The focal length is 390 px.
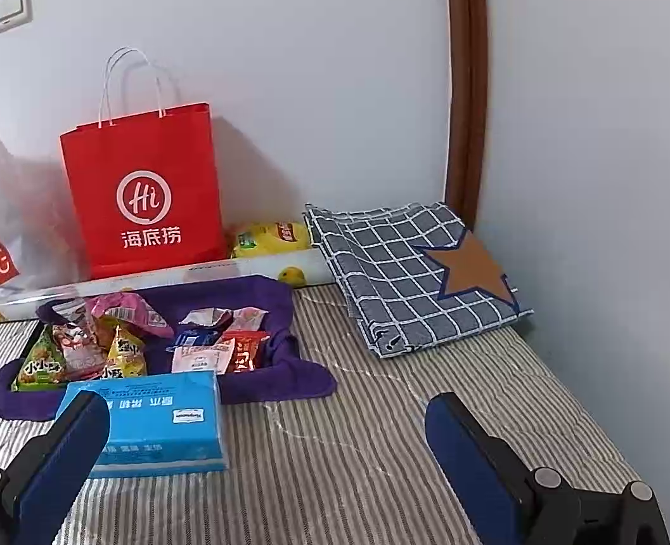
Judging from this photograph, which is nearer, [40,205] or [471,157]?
[40,205]

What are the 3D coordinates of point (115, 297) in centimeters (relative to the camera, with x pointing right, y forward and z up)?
(-27.5, 43.7, -3.1)

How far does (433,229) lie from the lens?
0.646 meters

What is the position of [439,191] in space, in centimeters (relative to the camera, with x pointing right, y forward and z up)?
(22.0, 77.9, 16.5)

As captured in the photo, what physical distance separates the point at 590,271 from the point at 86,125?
2.653ft

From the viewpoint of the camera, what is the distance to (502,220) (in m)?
0.675

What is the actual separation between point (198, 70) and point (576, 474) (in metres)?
0.734

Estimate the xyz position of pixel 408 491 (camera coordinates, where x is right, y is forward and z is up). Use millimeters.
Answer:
(70, 296, -186)

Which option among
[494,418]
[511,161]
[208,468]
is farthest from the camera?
[511,161]

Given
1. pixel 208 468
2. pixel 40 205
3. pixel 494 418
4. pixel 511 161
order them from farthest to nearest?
pixel 511 161 > pixel 40 205 > pixel 494 418 > pixel 208 468

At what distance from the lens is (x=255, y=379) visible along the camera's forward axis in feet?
1.225

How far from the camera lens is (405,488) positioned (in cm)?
29.9

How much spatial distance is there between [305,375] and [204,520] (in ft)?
0.597

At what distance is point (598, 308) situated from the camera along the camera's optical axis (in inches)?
18.47

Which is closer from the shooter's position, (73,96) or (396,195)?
(73,96)

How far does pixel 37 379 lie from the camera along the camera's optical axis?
318 mm

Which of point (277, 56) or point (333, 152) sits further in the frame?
point (333, 152)

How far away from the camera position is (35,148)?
49.8 centimetres

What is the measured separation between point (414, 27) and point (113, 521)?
81.5cm

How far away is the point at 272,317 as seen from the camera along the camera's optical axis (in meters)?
0.461

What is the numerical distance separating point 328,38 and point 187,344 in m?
0.528

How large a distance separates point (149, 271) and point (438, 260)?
17.92 inches

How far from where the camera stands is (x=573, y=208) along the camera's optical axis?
0.496 metres
